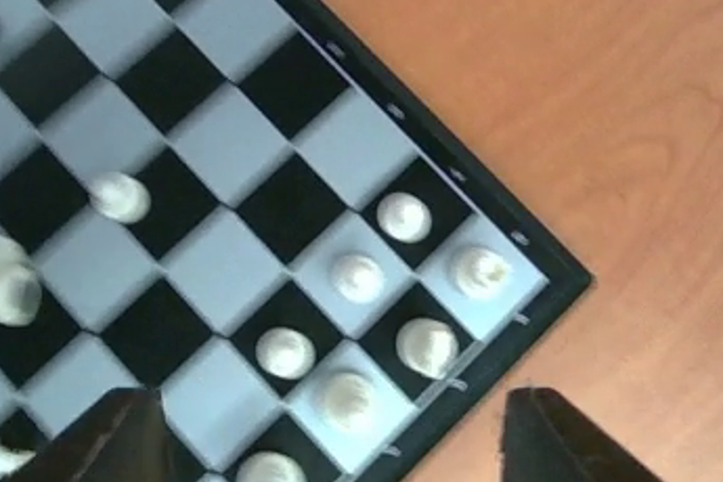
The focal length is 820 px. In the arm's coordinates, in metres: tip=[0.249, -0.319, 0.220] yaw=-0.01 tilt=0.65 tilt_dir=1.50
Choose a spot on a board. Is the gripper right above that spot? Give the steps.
Board: pixel (177, 63)
Spot straight below the gripper: (310, 362)
Offset right in the picture ≈ -0.049 m
Offset up in the picture ≈ 0.106 m
Picture right, in the arm's axes = (cos(yaw), sin(yaw)) = (cos(-0.01), sin(-0.01)) = (1.000, -0.010)
Picture up, in the arm's axes = (-sin(yaw), cos(yaw)) = (0.010, 1.000)
Move = offset right * picture right + offset up * picture up = -0.049 * (1.000, -0.010) + 0.106 * (0.010, 1.000) = (-0.048, 0.106) m
Goal = tip + move = (0.249, -0.319) + (-0.048, 0.106) = (0.201, -0.213) m
Distance to move = sqrt((-0.048)^2 + 0.106^2) = 0.116 m
Lined up (within 0.02 m)? 0.116 >= 0.02, so no
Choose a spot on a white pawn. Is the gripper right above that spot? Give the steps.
White pawn: pixel (283, 348)
Spot straight below the gripper: (310, 362)
Offset right in the picture ≈ -0.009 m
Offset up in the picture ≈ 0.005 m
Picture right, in the arm's axes = (cos(yaw), sin(yaw)) = (cos(-0.01), sin(-0.01)) = (1.000, -0.010)
Picture up, in the arm's axes = (-sin(yaw), cos(yaw)) = (0.010, 1.000)
Move = offset right * picture right + offset up * picture up = -0.009 * (1.000, -0.010) + 0.005 * (0.010, 1.000) = (-0.009, 0.005) m
Goal = tip + move = (0.249, -0.319) + (-0.009, 0.005) = (0.240, -0.314) m
Distance to move = sqrt((-0.009)^2 + 0.005^2) = 0.010 m
Lined up (within 0.02 m)? 0.010 < 0.02, so yes
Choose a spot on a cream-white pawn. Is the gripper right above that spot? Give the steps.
Cream-white pawn: pixel (428, 346)
Spot straight below the gripper: (310, 362)
Offset right in the picture ≈ 0.040 m
Offset up in the picture ≈ 0.005 m
Picture right, in the arm's axes = (cos(yaw), sin(yaw)) = (cos(-0.01), sin(-0.01)) = (1.000, -0.010)
Picture up, in the arm's axes = (-sin(yaw), cos(yaw)) = (0.010, 1.000)
Move = offset right * picture right + offset up * picture up = 0.040 * (1.000, -0.010) + 0.005 * (0.010, 1.000) = (0.040, 0.005) m
Goal = tip + move = (0.249, -0.319) + (0.040, 0.005) = (0.289, -0.314) m
Distance to move = sqrt(0.040^2 + 0.005^2) = 0.040 m
Lined up (within 0.02 m)? 0.040 >= 0.02, so no
